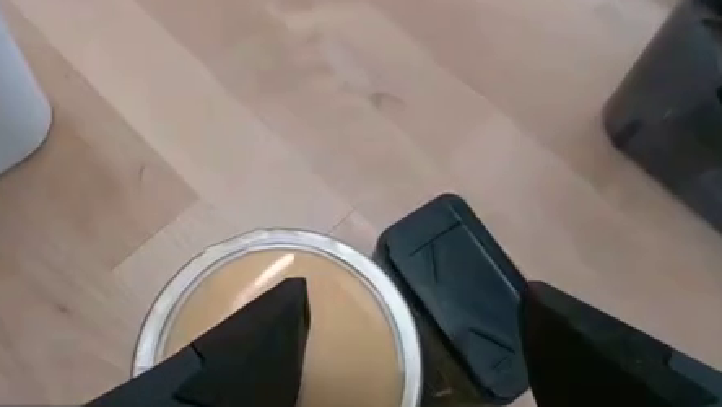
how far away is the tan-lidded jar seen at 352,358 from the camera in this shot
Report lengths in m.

0.103m

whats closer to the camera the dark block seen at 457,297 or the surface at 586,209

the dark block seen at 457,297

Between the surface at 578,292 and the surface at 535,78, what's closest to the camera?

the surface at 578,292

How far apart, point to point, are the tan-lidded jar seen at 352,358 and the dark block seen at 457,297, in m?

0.052m

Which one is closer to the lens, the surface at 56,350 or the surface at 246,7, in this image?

the surface at 56,350

